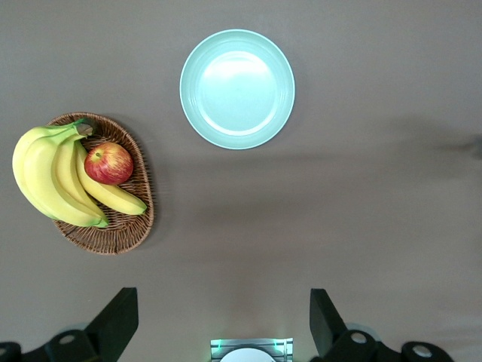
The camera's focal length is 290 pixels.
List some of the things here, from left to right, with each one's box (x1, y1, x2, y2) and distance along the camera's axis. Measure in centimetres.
1. yellow banana bunch: [12, 118, 147, 228]; 45.6 cm
2. brown wicker basket: [48, 112, 154, 255]; 59.0 cm
3. red apple: [84, 142, 133, 185]; 49.2 cm
4. turquoise plate: [180, 29, 295, 149]; 51.9 cm

